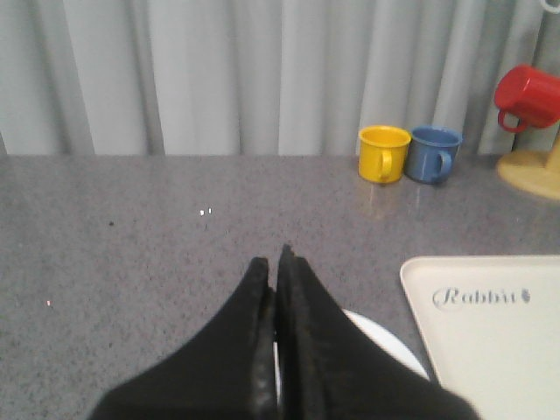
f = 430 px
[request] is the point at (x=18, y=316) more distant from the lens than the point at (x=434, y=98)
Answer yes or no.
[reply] no
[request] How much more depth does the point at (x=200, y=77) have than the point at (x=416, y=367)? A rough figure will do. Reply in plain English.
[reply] The depth gap between the point at (x=416, y=367) and the farther point at (x=200, y=77) is 32 centimetres.
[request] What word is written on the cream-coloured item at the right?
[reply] Rabbit
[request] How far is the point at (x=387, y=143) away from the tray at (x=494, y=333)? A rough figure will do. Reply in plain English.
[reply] The direct distance between the point at (x=387, y=143) and the tray at (x=494, y=333) works out to 34 centimetres.
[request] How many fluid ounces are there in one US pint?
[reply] 16 US fluid ounces
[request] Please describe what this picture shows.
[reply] A dark gripper is positioned above a tabletop that holds several colourful mugs, a round white object and a pale, flat item, with a light curtain in the background.
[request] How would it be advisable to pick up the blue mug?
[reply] It should be grasped gently by its handle or around its body and kept upright while it is lifted.
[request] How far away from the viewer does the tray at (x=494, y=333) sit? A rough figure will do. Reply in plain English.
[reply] By my estimate, the tray at (x=494, y=333) is 40 centimetres from the camera.
